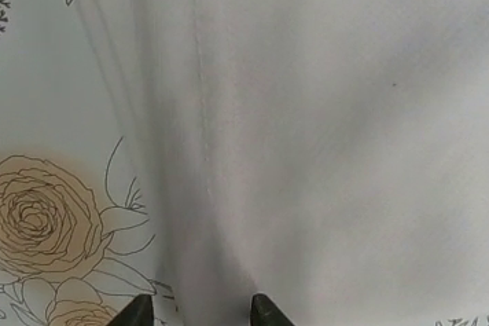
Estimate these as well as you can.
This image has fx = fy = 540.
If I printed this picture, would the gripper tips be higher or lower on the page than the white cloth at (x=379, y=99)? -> Lower
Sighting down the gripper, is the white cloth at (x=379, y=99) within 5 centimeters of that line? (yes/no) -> No
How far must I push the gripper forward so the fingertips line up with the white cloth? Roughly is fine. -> 3 centimeters
